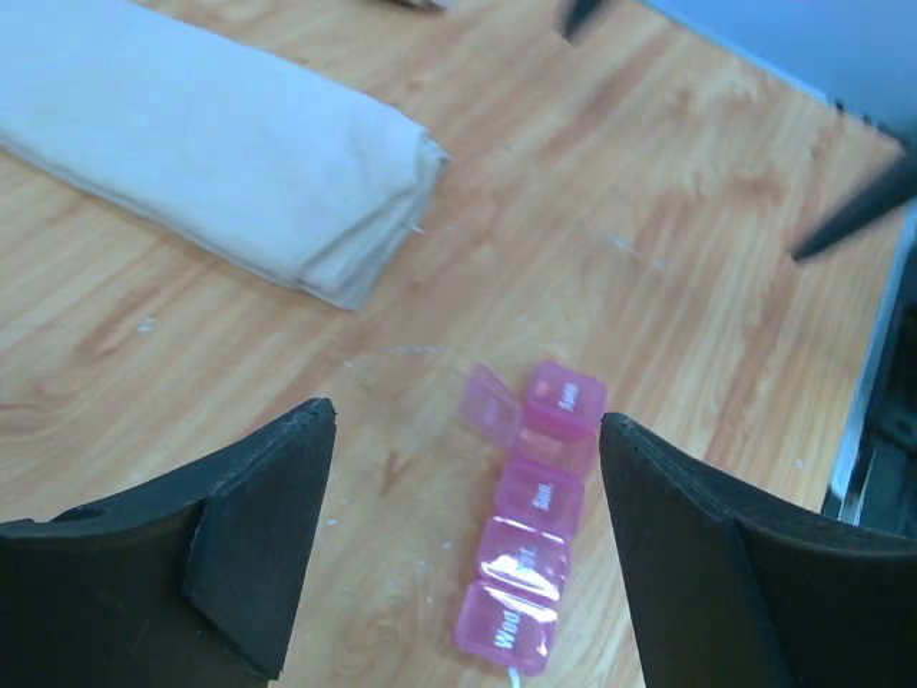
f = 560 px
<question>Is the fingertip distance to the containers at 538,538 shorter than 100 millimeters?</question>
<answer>Nope.</answer>
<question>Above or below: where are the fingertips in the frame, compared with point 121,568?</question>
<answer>Above.</answer>
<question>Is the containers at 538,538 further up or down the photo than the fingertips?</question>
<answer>Down.</answer>
